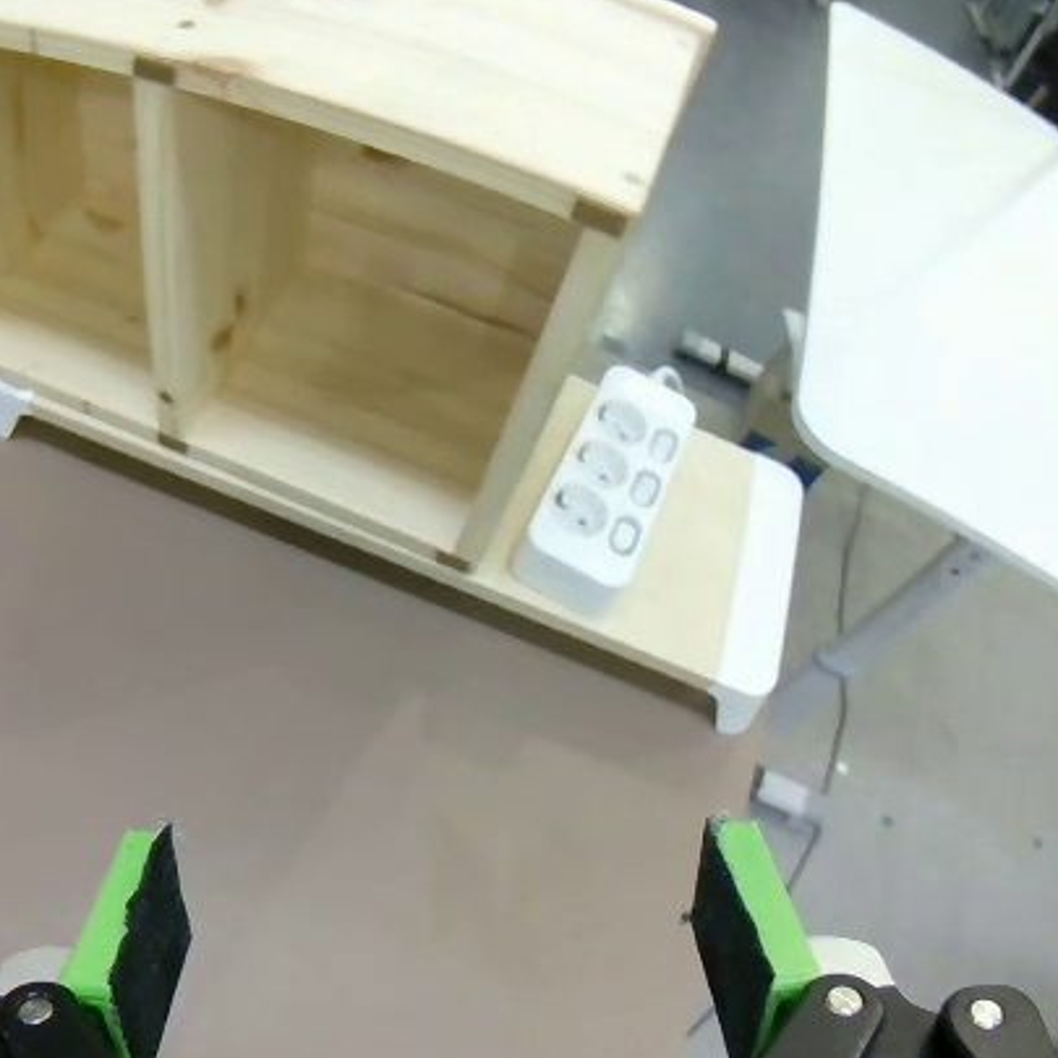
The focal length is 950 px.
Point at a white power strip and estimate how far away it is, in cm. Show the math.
Pixel: (599, 508)
Opposite edges: (563, 460), (659, 508)
Size in the image = sqrt((659 - 563)**2 + (508 - 460)**2) = 107 px
Real size ~ 6.8 cm
Distance from the camera = focal length * real size / size in the image = 950 * 6.8 / 107 = 60.4 cm
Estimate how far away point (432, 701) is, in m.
0.591
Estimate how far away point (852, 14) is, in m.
1.357
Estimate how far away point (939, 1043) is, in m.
0.084
